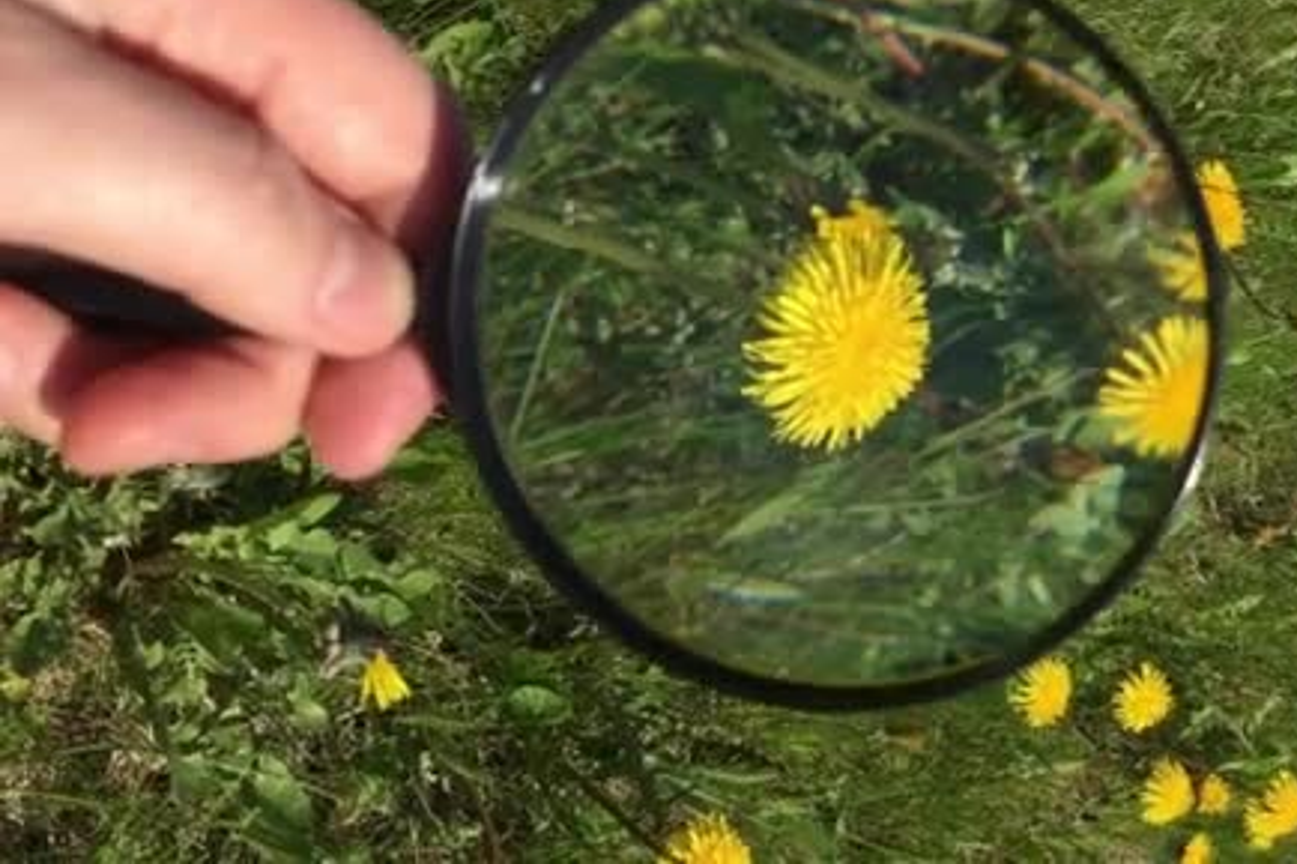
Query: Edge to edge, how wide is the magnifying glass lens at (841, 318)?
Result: 9.4 cm.
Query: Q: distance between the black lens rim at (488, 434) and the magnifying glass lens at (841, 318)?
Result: 6.3 cm.
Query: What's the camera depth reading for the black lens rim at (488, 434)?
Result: 37.9 cm.
